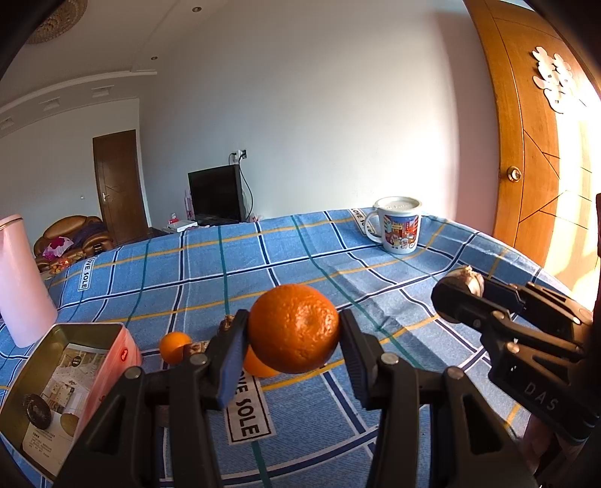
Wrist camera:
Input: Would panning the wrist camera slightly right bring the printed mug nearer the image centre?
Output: yes
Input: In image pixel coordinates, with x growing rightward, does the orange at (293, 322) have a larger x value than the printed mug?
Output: no
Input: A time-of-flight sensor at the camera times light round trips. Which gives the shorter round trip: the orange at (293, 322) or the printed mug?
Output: the orange
